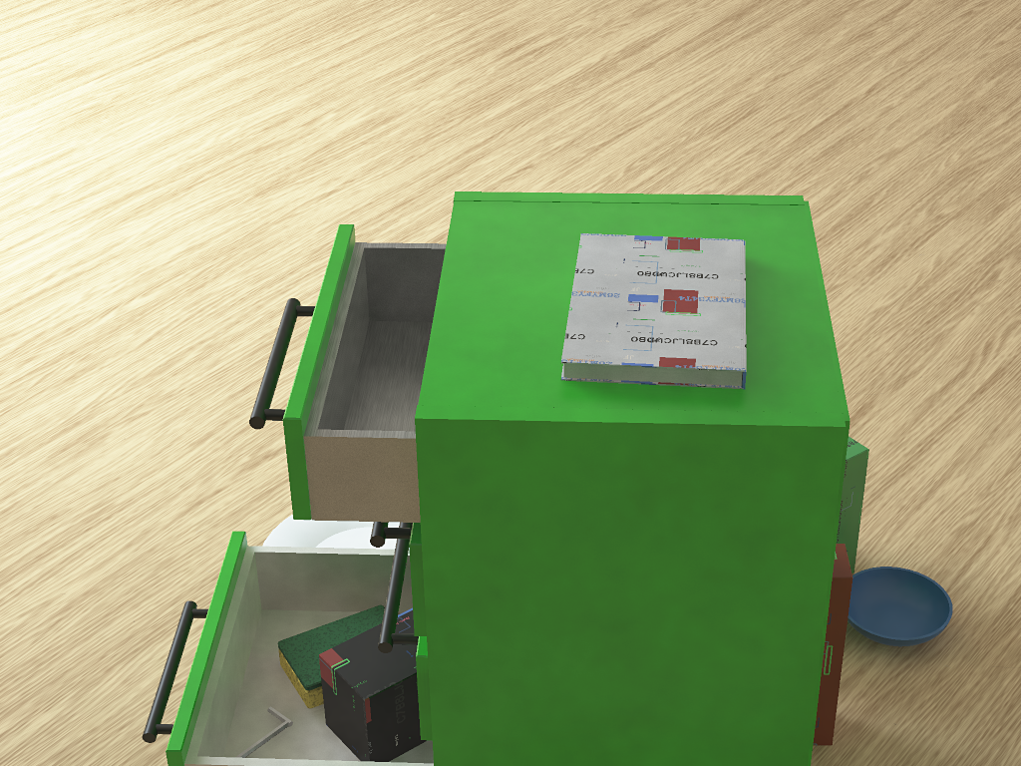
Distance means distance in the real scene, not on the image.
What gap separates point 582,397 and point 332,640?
0.47 meters

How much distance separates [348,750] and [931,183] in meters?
1.42

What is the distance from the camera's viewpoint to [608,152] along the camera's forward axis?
8.399 ft

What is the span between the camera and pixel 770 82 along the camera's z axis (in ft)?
9.06

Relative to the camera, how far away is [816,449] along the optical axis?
1072 millimetres

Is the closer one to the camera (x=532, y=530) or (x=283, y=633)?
(x=532, y=530)

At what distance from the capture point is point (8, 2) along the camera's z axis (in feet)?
10.17

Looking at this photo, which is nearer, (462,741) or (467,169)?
(462,741)

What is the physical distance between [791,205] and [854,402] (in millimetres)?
741

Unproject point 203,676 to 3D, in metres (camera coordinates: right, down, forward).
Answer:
(-0.240, 0.230, 1.350)

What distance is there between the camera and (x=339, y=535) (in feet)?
5.93

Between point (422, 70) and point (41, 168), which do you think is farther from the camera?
point (422, 70)

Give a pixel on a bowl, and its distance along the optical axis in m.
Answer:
(897, 606), 1.699 m

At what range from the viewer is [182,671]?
1643 mm

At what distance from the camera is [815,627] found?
1.15 m

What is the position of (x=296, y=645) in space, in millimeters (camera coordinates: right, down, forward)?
(-180, 222, 1456)

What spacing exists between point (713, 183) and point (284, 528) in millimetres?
958

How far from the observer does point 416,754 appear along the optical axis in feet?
4.55
